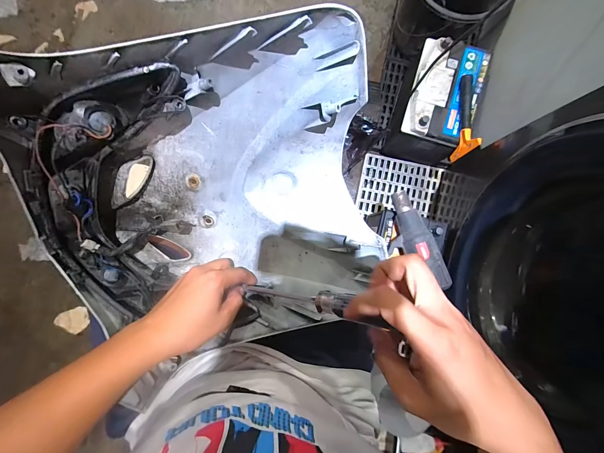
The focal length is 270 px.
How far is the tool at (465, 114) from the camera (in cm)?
65.7
